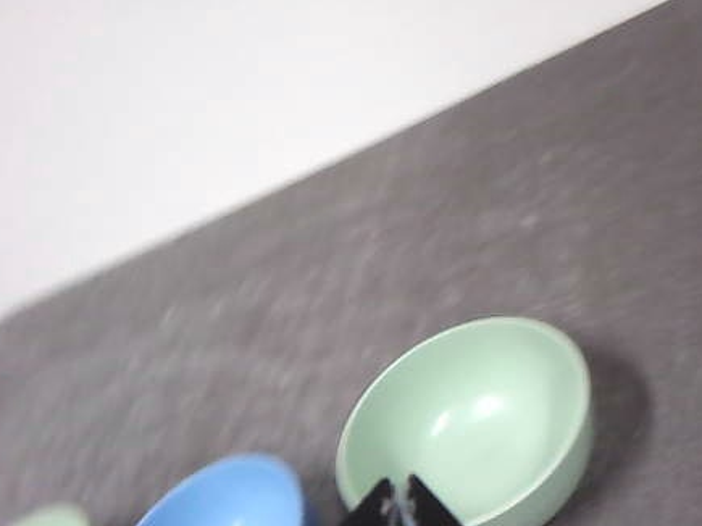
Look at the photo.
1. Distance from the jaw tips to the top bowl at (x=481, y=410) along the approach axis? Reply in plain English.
The gripper's remaining advance to be level with the top bowl at (x=481, y=410) is 270 mm.
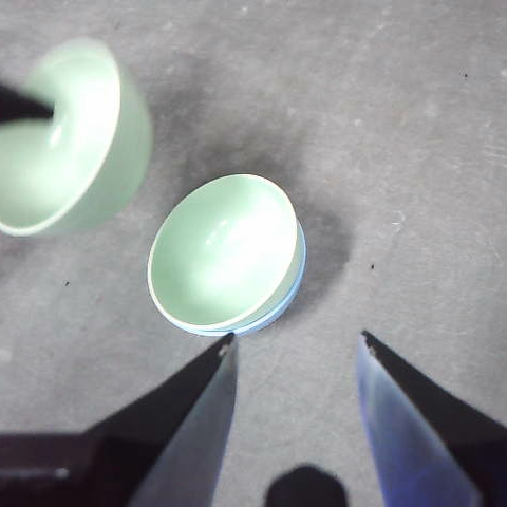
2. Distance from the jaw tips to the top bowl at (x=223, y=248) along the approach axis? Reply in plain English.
The gripper's remaining advance to be level with the top bowl at (x=223, y=248) is 293 mm.
